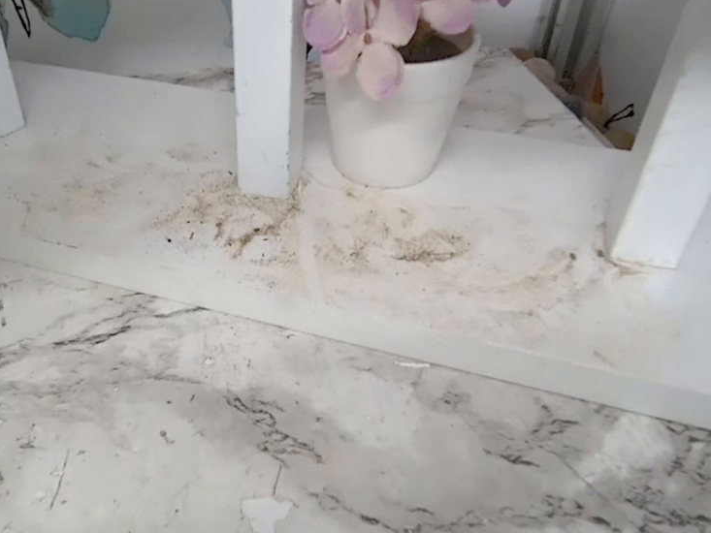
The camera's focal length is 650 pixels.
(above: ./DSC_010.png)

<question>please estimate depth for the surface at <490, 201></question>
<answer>Approximately 12.3 in.</answer>
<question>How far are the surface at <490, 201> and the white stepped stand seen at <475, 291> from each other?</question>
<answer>approx 2.4 in</answer>
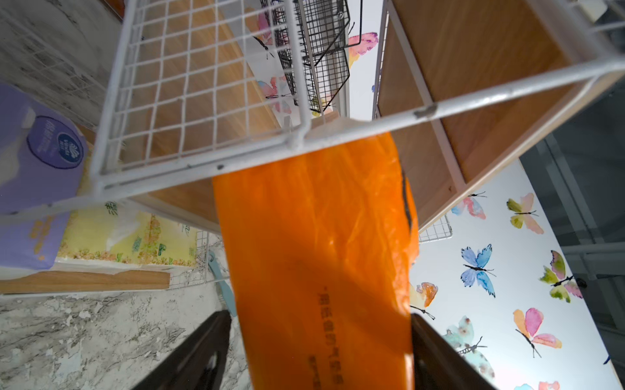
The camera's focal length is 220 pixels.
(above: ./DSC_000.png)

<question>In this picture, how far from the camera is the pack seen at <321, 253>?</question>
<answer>The depth is 3.0 in.</answer>
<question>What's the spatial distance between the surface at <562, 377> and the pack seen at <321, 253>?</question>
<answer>Straight line: 36.0 in.</answer>
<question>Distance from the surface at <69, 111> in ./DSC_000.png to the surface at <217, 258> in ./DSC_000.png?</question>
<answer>It's about 14.4 in.</answer>
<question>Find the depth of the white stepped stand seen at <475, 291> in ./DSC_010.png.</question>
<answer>10.4 in, roughly.</answer>
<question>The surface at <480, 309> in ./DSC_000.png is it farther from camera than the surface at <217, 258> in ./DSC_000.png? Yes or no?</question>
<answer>yes</answer>
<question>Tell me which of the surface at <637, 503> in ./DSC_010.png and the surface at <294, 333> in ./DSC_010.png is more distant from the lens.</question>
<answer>The surface at <294, 333> in ./DSC_010.png is farther.</answer>
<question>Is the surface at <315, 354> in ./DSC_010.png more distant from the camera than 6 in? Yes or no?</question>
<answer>yes</answer>
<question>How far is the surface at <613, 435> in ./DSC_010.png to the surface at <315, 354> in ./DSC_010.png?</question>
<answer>I'd say 4.1 in.</answer>
